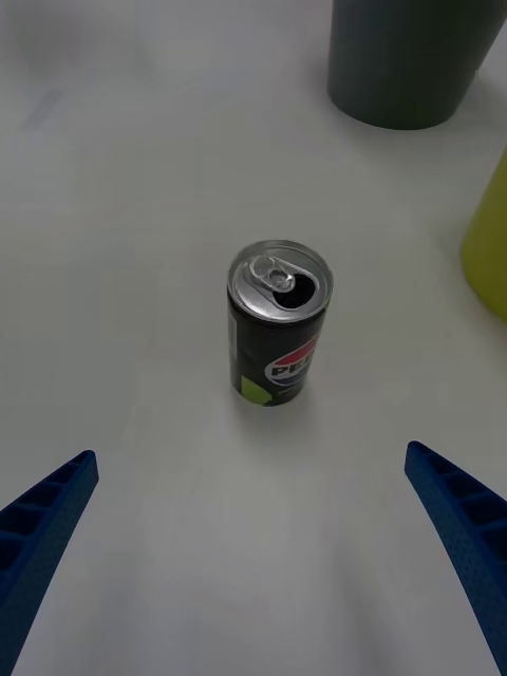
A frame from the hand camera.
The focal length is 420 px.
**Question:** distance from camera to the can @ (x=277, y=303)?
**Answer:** 0.196 m

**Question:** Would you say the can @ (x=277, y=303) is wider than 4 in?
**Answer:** no

